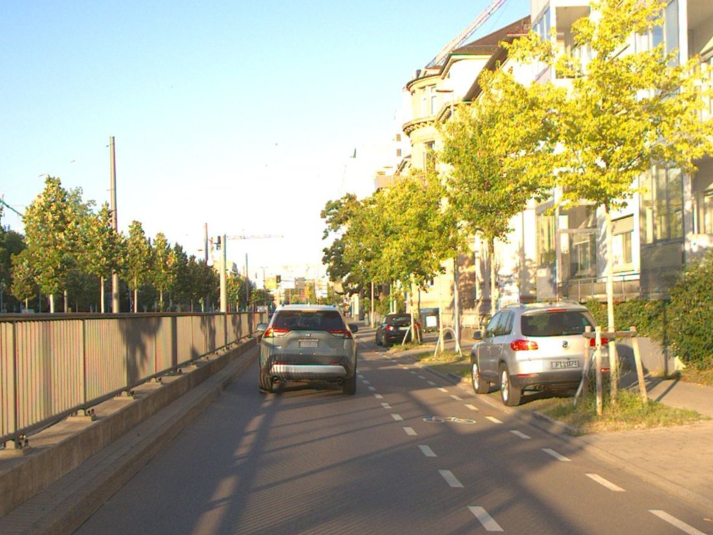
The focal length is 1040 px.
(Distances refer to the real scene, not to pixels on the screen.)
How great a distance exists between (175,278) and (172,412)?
181 feet

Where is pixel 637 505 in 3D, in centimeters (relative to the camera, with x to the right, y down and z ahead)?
(235, 189, 870)

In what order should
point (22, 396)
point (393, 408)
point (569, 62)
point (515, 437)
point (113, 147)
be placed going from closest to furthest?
point (22, 396), point (515, 437), point (569, 62), point (393, 408), point (113, 147)

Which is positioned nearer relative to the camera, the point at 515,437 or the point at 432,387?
the point at 515,437

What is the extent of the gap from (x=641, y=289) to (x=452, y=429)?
11.7 m

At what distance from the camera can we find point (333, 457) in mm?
11183

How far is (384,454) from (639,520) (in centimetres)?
388

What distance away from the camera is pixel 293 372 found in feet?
61.0

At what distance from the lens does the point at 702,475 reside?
986 centimetres

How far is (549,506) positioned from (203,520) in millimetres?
2829

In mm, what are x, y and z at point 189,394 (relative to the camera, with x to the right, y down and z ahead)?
(-2784, 2015, 17223)

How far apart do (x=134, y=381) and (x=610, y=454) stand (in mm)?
5849

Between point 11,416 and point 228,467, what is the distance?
3050 millimetres

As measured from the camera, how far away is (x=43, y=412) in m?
8.54

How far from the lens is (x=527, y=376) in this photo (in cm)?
1716

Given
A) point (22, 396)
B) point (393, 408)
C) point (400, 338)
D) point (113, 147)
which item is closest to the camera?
point (22, 396)

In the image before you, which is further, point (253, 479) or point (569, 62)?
point (569, 62)

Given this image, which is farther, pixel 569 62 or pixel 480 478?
pixel 569 62

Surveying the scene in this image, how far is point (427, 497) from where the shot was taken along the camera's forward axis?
8810 millimetres

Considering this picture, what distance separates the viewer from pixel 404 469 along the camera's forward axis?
10.3 meters

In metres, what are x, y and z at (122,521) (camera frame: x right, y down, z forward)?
(-1.72, 1.77, 7.55)

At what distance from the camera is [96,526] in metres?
7.30

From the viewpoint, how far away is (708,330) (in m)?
19.2
